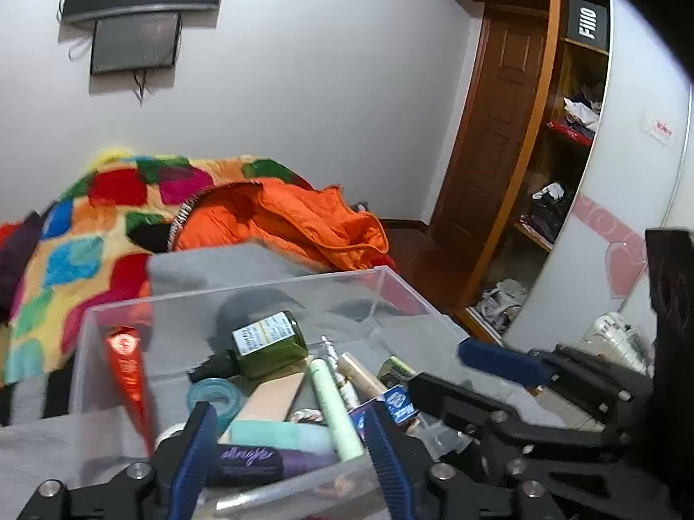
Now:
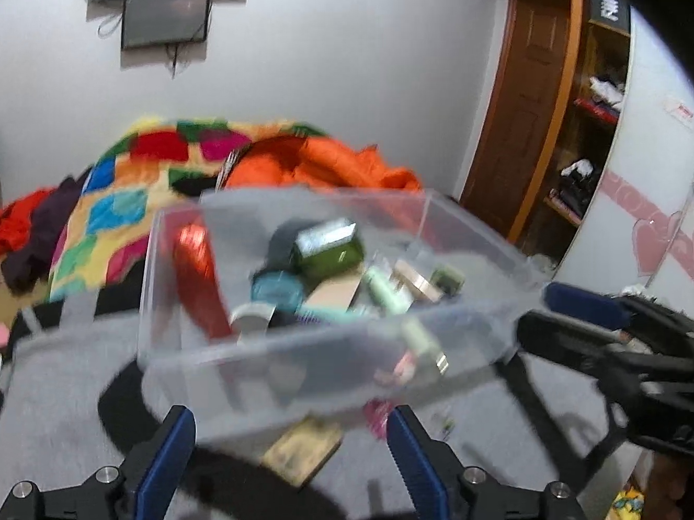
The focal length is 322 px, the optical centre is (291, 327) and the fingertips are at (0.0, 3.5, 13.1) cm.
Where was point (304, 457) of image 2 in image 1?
out of view
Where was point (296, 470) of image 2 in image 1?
out of view
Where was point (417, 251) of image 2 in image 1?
[372, 326]
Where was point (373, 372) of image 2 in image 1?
[309, 489]
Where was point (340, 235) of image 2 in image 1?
[279, 337]
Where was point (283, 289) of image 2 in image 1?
[220, 394]
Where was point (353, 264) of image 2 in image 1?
[296, 359]
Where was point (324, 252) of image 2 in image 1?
[263, 353]
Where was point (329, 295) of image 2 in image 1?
[270, 395]
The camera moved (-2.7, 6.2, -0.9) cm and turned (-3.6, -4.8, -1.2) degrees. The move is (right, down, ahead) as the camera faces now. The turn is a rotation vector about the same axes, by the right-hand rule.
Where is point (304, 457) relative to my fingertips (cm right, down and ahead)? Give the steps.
Same point in image 1: out of view, so can't triangulate
Depth: about 15.0 cm
Right of the camera: about 0.6 cm
Down from the camera: about 6.4 cm
Offset = (right, down, depth) - fingertips = (0.6, 6.4, 15.0) - (0.0, 3.5, 13.1) = (0.6, 2.9, 1.9) cm
Between the fingers? no
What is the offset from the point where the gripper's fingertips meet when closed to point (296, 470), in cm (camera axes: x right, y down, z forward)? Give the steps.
Same point in image 1: out of view, so can't triangulate
Depth: about 14.4 cm
Right of the camera: about 0.2 cm
Down from the camera: about 6.9 cm
Offset = (right, down, depth) - fingertips = (0.2, 6.9, 14.4) - (0.0, 3.5, 13.1) = (0.2, 3.4, 1.3) cm
Between the fingers? no
